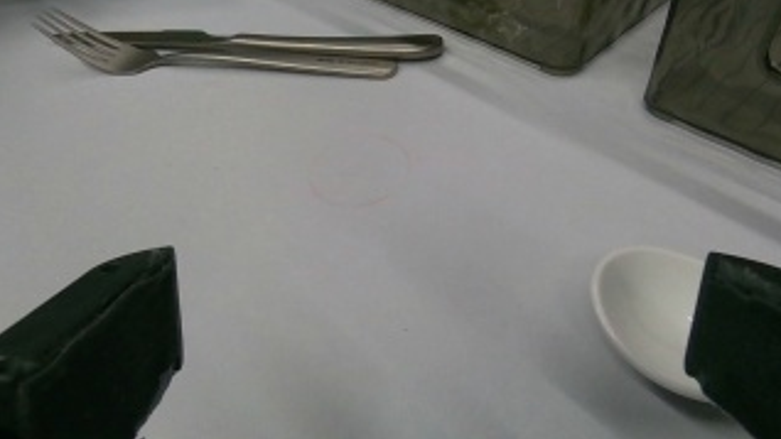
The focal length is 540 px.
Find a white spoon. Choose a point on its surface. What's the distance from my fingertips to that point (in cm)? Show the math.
Where the fingertips would meet: pixel (419, 256), depth ≈ 11.2 cm
White spoon: pixel (649, 317), depth ≈ 14.5 cm
Forward = object depth - fingertip depth = 14.5 - 11.2 = 3.3 cm
Right of the fingertips ≈ 6.5 cm
Down from the fingertips ≈ 1.9 cm
Total distance = sqrt(forward^2 + right^2 + down^2) = sqrt(3.3^2 + 6.5^2 + 1.9^2) = 7.5 cm
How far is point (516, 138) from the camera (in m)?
0.206
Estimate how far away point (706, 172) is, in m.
0.182
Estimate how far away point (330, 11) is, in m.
0.292
